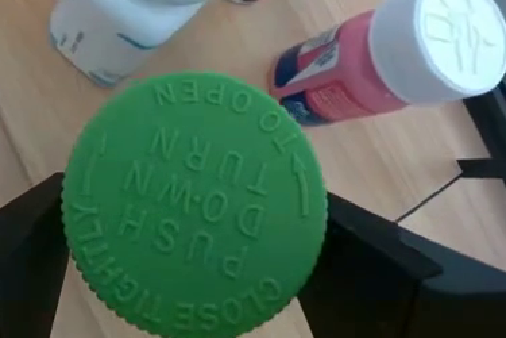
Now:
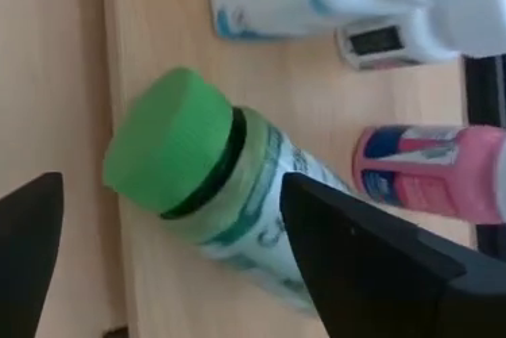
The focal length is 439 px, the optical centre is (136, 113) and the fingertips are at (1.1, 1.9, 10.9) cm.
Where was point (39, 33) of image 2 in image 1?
out of view
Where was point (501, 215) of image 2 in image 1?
[399, 95]
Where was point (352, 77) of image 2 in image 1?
[243, 13]
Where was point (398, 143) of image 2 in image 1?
[297, 62]
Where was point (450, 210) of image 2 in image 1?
[360, 109]
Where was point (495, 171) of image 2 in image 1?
[370, 52]
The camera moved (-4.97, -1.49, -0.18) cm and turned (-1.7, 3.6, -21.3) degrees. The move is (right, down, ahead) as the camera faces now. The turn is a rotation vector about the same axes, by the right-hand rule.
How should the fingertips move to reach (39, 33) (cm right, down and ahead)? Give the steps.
In image 1: out of view, so can't triangulate
Estimated depth ≈ 19.7 cm
Right of the camera = (x - centre x) · depth / focal length = (39 - 136) · 19.7 / 439 = -4.4 cm
Down from the camera = (y - centre y) · depth / focal length = (33 - 113) · 19.7 / 439 = -3.6 cm
Offset = (right, down, depth) - fingertips = (-4.4, -3.6, 19.7) - (1.1, 1.9, 10.9) = (-5.5, -5.5, 8.8) cm
Is that point where the fingertips would close? no
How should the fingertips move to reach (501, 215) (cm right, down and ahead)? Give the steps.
In image 1: (399, 95)
Lens distortion: small
With the camera's turn undone = (399, 95) rotated by (1.7, -3.6, 21.3) degrees = (354, 172)
Shift in x = 354 - 501 = -147 px
Pixels from centre = 354 - 136 = 218 px
Depth = (focal length · move right - pixels from centre · move ahead) / shift = (439 · (-4.97) - 218 · (-0.18)) / (-147) = (-2181.83 - (-39.24)) / (-147) = -2142.59 / (-147) = 14.6 cm
Right of the camera ≈ 12.3 cm
Down from the camera ≈ 3.4 cm
Offset = (right, down, depth) - fingertips = (12.3, 3.4, 14.6) - (1.1, 1.9, 10.9) = (11.2, 1.5, 3.7) cm
Is that point where the fingertips would close? no
